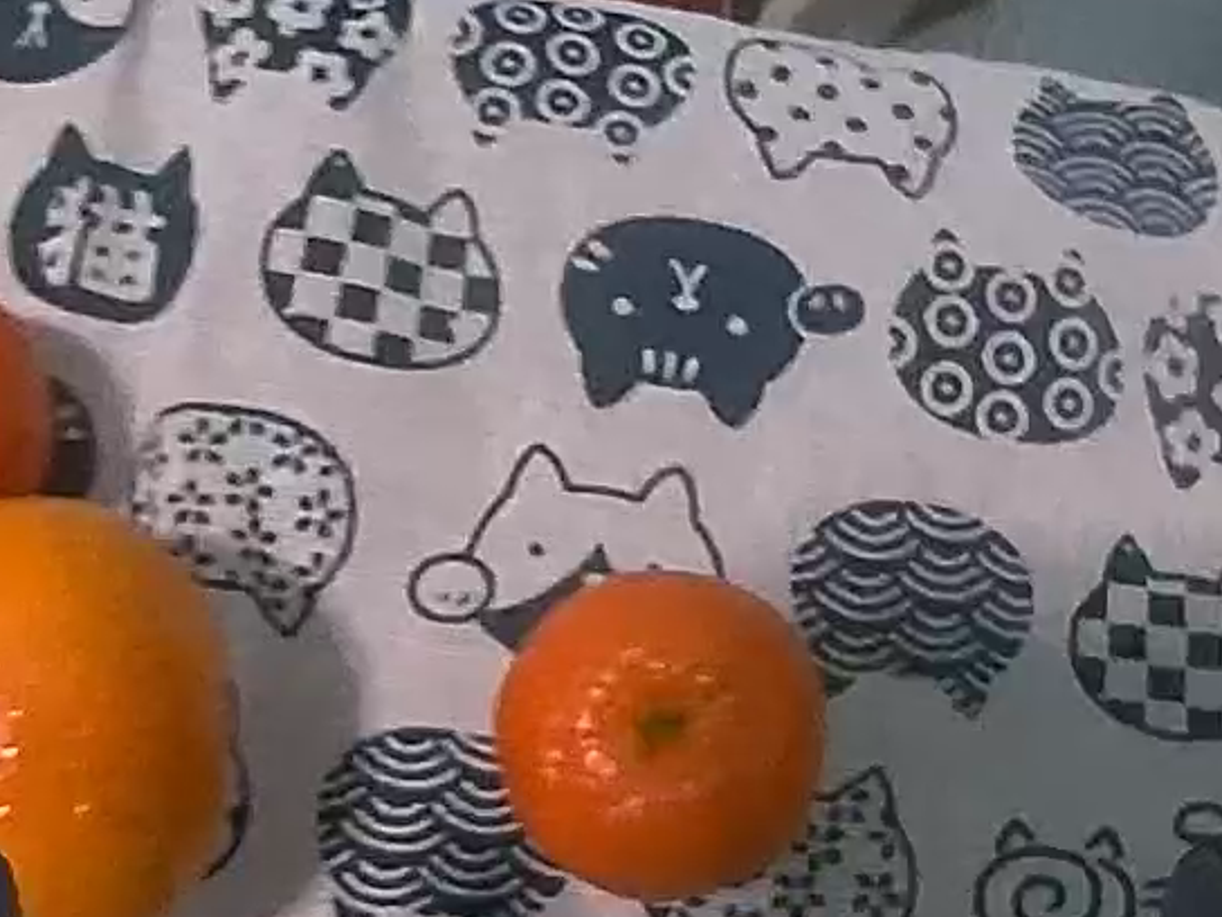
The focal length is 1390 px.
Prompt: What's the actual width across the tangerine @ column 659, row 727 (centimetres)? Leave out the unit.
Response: 4.3

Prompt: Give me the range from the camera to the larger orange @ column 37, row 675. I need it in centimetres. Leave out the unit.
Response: 15.6

